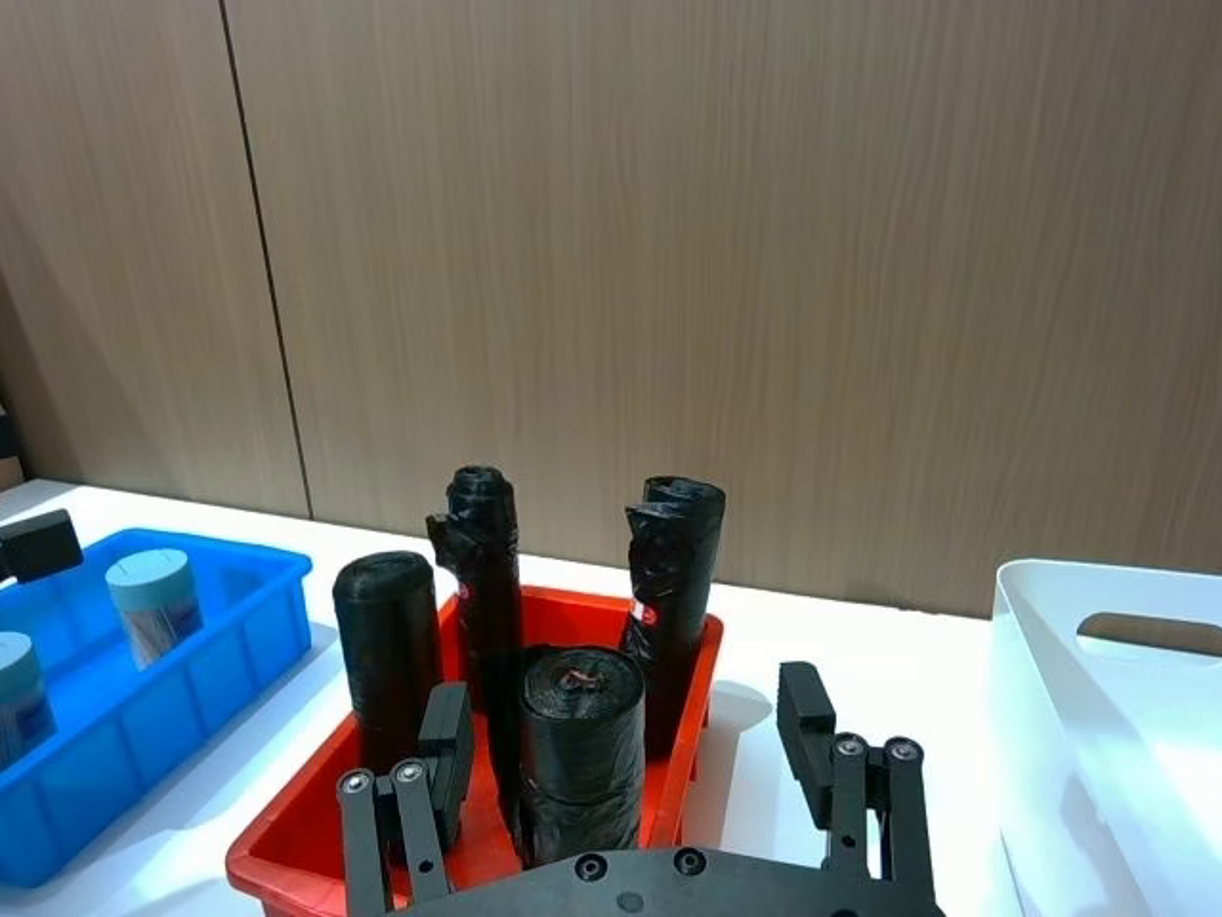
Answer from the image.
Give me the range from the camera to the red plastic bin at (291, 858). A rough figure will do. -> The red plastic bin at (291, 858) appears at a camera distance of 333 millimetres.
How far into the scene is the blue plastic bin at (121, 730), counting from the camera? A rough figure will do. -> The camera sees the blue plastic bin at (121, 730) at a depth of 405 millimetres.
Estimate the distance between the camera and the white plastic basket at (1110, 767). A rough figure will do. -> The picture puts the white plastic basket at (1110, 767) at a depth of 438 millimetres.
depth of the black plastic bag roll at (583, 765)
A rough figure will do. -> From where the picture was taken, the black plastic bag roll at (583, 765) is about 259 millimetres away.
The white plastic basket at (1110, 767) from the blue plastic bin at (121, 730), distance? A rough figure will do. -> Between the white plastic basket at (1110, 767) and the blue plastic bin at (121, 730), the distance is 562 millimetres.
